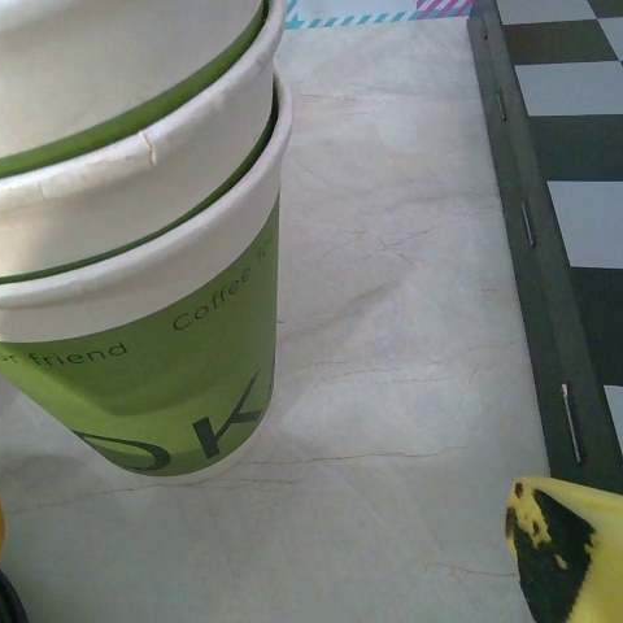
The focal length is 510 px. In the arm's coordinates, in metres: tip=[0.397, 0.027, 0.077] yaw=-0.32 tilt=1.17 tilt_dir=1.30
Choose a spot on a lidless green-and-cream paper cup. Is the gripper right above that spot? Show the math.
Lidless green-and-cream paper cup: at (142, 347)
Where the gripper would land: (277, 590)
Error right in the image ≈ -0.017 m
Error up in the image ≈ 0.021 m
Image right, in the arm's axes = (cos(yaw), sin(yaw)) = (cos(-0.32), sin(-0.32)) = (0.949, -0.315)
Image up, in the arm's axes = (-sin(yaw), cos(yaw)) = (0.315, 0.949)
Move = error right · image right + error up · image up = -0.017 · (0.949, -0.315) + 0.021 · (0.315, 0.949) = (-0.010, 0.025) m
Target = tip + move = (0.397, 0.027) + (-0.010, 0.025) = (0.387, 0.052) m
Length of the move = √((-0.010)² + 0.025²) = 0.027 m
Lined up (within 0.02 m)? 0.027 ≥ 0.02, so no
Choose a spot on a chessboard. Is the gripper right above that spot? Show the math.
Chessboard: at (571, 70)
Where the gripper would land: (277, 590)
Error right in the image ≈ 0.134 m
Error up in the image ≈ 0.180 m
Image right, in the arm's axes = (cos(yaw), sin(yaw)) = (cos(-0.32), sin(-0.32)) = (0.949, -0.315)
Image up, in the arm's axes = (-sin(yaw), cos(yaw)) = (0.315, 0.949)
Move = error right · image right + error up · image up = 0.134 · (0.949, -0.315) + 0.180 · (0.315, 0.949) = (0.184, 0.129) m
Target = tip + move = (0.397, 0.027) + (0.184, 0.129) = (0.581, 0.156) m
Length of the move = √(0.184² + 0.129²) = 0.225 m
Lined up (within 0.02 m)? 0.225 ≥ 0.02, so no
